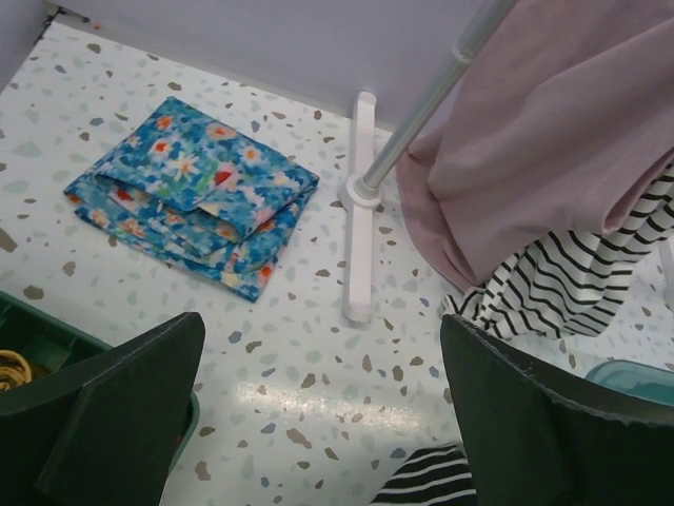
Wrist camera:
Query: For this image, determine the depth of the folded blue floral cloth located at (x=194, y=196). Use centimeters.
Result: 47.4
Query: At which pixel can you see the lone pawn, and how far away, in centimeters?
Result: Not in view.
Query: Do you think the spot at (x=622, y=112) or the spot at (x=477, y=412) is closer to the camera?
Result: spot at (x=477, y=412)
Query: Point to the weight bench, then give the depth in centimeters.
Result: No weight bench visible.
